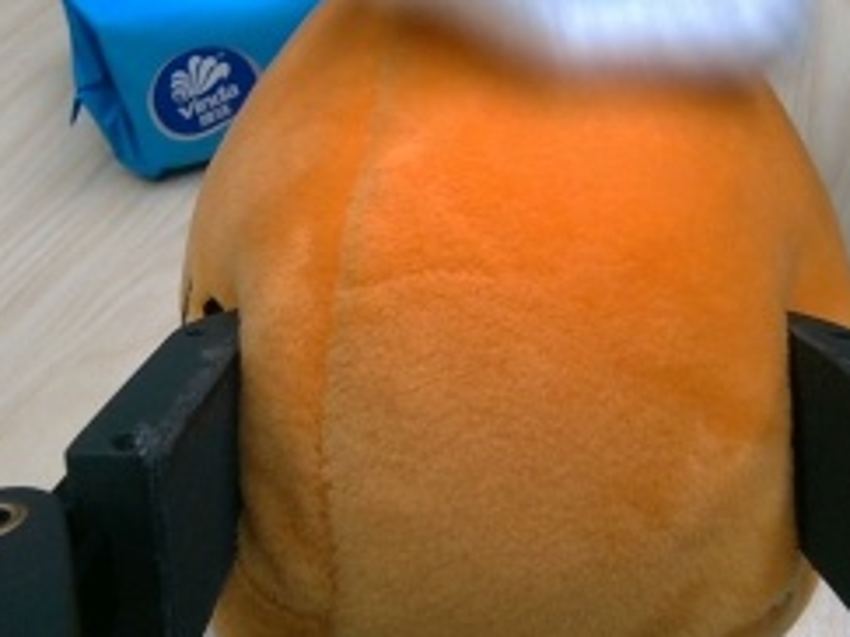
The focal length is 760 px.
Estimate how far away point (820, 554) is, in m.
0.081
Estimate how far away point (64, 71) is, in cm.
31.7
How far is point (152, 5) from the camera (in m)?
0.225
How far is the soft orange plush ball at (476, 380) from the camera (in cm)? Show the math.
Actual size ≈ 5.8 cm
Endpoints: (241, 343), (787, 430)
Apparent size = √((787 - 241)² + (430 - 343)²) = 553 px
Depth = focal length · actual size / apparent size = 760 · 5.8 / 553 = 8.0 cm
